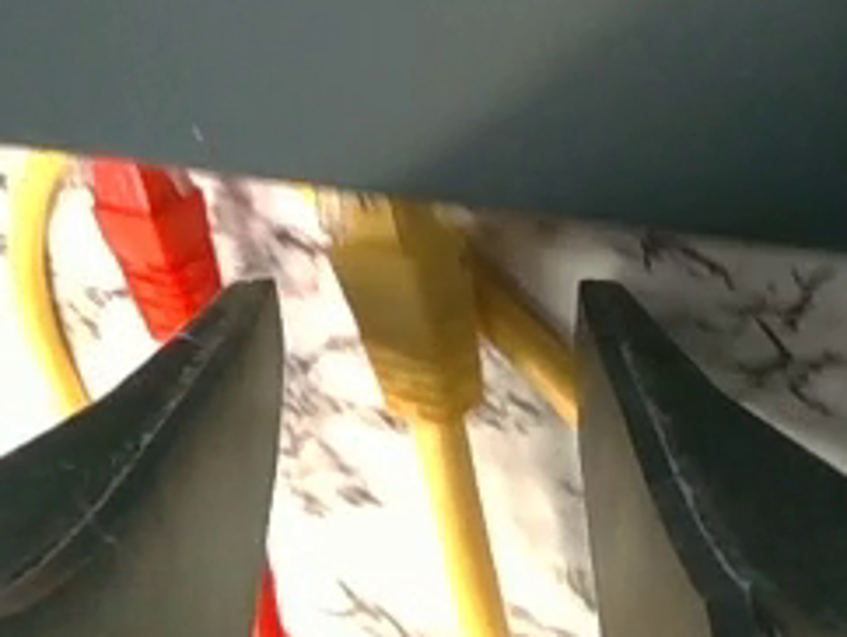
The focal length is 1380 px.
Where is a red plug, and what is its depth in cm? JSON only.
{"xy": [148, 208], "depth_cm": 17.1}
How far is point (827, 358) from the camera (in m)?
0.14
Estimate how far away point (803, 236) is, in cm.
9.7
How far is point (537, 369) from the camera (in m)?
0.16
